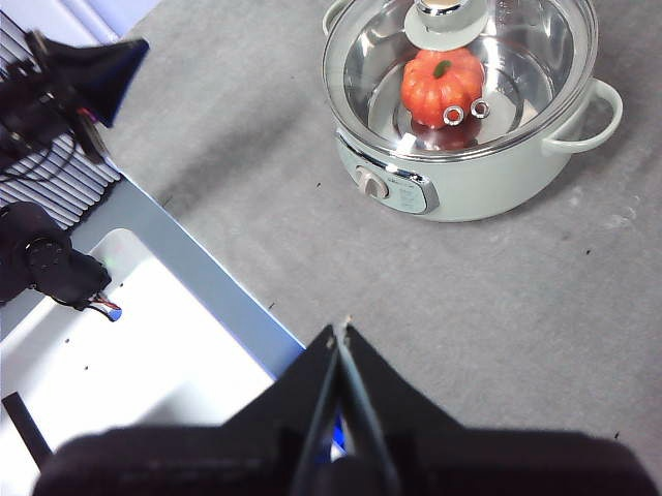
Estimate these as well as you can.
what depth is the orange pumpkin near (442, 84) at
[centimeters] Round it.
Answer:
Around 45 cm.
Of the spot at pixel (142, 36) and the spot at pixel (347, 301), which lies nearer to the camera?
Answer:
The spot at pixel (347, 301).
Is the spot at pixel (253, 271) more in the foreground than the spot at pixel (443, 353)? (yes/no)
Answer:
No.
